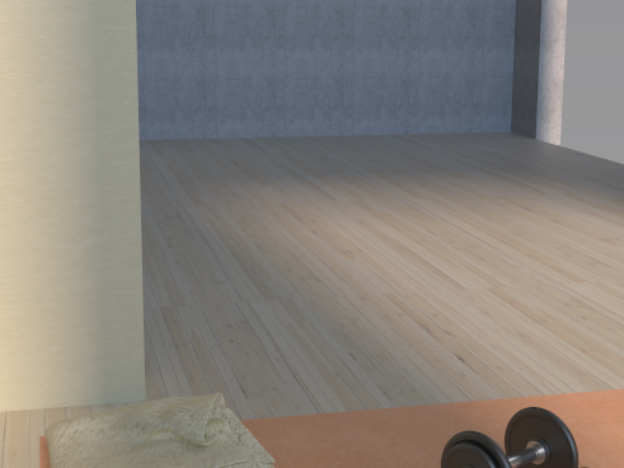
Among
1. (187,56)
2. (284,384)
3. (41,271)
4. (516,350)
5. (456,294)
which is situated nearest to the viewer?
(41,271)

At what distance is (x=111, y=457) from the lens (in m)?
2.03

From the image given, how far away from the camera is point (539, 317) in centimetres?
352

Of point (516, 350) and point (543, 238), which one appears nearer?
point (516, 350)

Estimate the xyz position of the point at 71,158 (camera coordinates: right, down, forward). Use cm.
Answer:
(-56, -18, 262)

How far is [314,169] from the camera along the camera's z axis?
21.5 ft

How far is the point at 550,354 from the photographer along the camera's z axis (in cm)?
316

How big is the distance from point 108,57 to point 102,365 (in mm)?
738

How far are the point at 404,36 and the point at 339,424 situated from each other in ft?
19.3

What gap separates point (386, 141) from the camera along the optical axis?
7.87 m

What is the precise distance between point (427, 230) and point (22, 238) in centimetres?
250

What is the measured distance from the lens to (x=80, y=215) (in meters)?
2.65

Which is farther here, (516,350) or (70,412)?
(516,350)

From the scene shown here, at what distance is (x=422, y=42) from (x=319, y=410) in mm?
5837

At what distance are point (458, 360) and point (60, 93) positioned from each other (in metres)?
1.29

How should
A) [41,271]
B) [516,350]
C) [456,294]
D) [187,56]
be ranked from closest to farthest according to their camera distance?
1. [41,271]
2. [516,350]
3. [456,294]
4. [187,56]

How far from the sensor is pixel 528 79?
817cm

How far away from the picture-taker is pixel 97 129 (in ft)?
8.60

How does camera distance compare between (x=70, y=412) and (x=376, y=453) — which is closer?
(x=376, y=453)

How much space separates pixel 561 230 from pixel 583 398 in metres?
2.13

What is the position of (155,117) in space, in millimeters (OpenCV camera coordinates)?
(-1091, -813, 7879)

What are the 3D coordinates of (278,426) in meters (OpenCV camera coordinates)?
(-0.08, 0.44, 2.61)

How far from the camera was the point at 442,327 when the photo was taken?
3.41m
